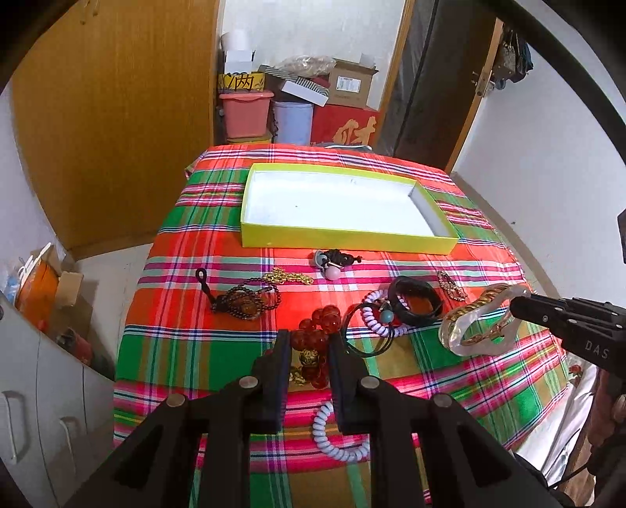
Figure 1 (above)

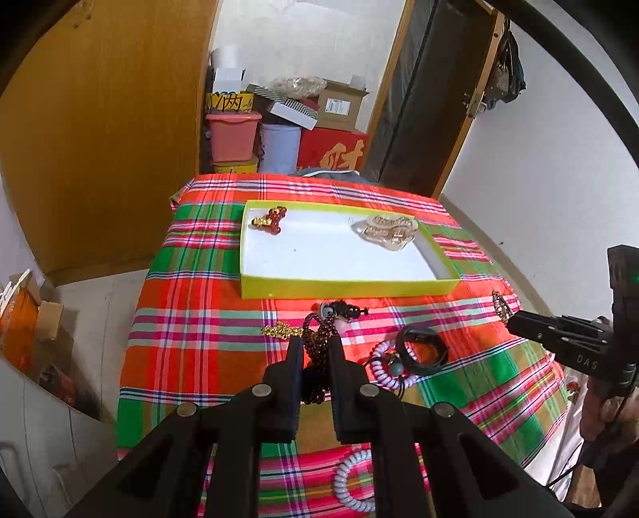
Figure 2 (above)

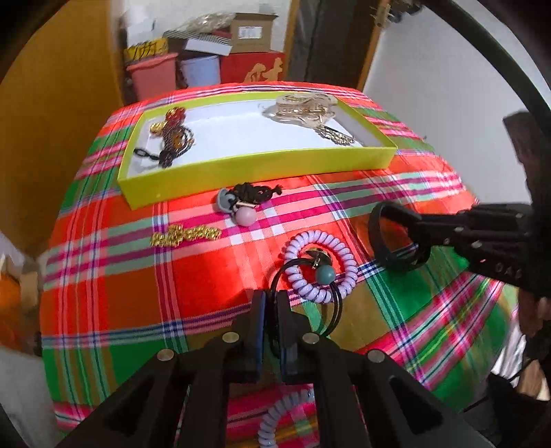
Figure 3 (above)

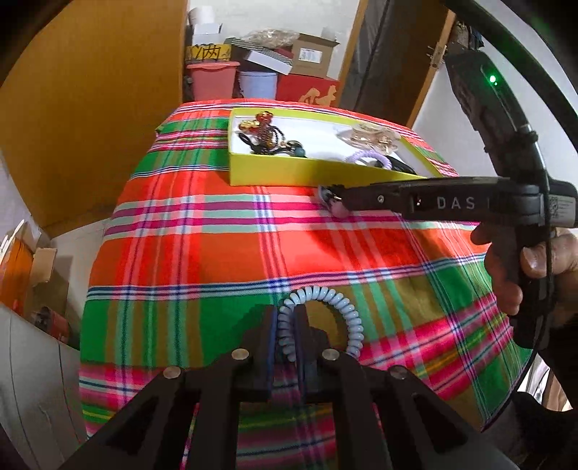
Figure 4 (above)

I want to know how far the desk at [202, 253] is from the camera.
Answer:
146 millimeters.
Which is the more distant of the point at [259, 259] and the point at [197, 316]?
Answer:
The point at [259, 259].
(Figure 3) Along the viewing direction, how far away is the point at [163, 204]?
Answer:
157 millimeters.
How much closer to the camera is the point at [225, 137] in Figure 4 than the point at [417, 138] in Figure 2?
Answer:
1461 millimeters.
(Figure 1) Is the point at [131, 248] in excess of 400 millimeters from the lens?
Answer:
Yes.
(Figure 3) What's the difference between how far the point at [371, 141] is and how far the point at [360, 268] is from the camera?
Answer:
84 millimeters.
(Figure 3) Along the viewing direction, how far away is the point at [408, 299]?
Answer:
134 millimeters.
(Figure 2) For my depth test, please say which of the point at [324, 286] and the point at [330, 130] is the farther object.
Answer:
The point at [330, 130].
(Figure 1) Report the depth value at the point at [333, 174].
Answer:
353 millimeters.
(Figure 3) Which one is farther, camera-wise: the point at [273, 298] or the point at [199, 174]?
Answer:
The point at [199, 174].
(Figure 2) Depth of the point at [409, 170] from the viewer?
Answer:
1946 millimeters.
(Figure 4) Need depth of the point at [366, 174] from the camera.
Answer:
205 millimeters.
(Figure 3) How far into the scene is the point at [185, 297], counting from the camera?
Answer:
121 millimeters.
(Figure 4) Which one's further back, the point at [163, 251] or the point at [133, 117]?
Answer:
The point at [133, 117].
